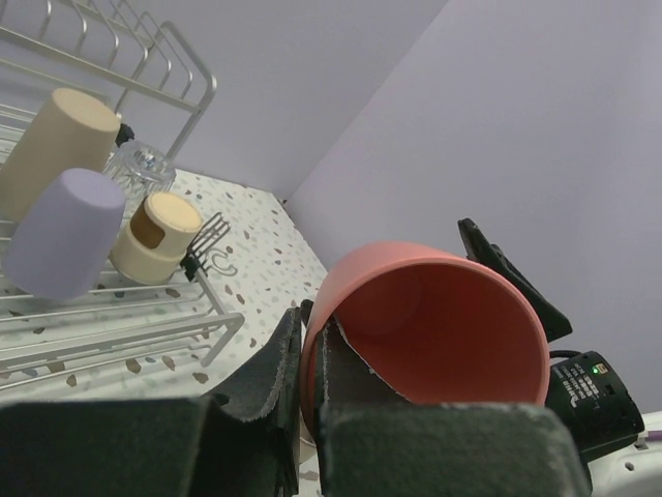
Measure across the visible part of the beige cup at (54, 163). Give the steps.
True size ~ 14.5 cm
Edge pixels: (15, 221), (97, 100)
Size in the image = sqrt((97 - 15)**2 + (221 - 100)**2) = 146 px
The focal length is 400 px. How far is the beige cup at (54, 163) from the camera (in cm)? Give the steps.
Depth = focal length * true size / size in the image = 400 * 14.5 / 146 = 39.7 cm
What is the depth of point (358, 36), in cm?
77.4
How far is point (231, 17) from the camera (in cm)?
61.1
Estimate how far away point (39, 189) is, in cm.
38.5
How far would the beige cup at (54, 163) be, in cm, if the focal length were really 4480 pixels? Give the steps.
Depth = focal length * true size / size in the image = 4480 * 14.5 / 146 = 444.9 cm
